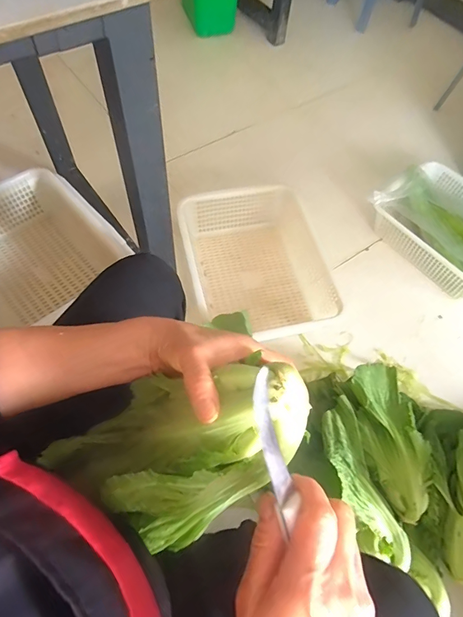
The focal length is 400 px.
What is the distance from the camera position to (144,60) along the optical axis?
0.435m

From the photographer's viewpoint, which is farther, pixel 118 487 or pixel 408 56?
pixel 408 56

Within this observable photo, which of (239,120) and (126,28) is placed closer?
(126,28)

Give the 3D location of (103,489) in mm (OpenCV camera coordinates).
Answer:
(-103, 146, 320)

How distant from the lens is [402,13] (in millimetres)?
1739

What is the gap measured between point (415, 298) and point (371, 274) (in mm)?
129

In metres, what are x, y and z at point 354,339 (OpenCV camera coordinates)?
(0.308, 0.078, 0.991)

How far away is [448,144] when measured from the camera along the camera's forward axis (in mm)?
1379

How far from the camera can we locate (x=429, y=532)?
30.23 inches

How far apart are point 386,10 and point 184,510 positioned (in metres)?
2.198

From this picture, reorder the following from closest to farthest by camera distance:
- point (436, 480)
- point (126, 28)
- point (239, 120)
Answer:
1. point (126, 28)
2. point (436, 480)
3. point (239, 120)

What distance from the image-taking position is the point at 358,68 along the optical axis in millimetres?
1533

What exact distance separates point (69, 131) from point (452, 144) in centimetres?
127.4

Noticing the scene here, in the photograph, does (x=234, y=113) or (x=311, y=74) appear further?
(x=311, y=74)

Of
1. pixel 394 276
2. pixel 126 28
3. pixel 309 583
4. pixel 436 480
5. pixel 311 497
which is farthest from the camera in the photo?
pixel 394 276

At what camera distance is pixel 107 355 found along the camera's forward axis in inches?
14.05

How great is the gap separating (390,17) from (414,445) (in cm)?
186.8

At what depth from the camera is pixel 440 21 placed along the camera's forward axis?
1731mm

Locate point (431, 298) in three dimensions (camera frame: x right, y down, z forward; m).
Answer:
(0.534, -0.028, 1.056)

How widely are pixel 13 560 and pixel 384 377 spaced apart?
2.518ft

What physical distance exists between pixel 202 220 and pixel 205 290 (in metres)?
0.198

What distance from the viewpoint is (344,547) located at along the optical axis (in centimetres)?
23.3

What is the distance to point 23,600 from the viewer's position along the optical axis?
0.216m
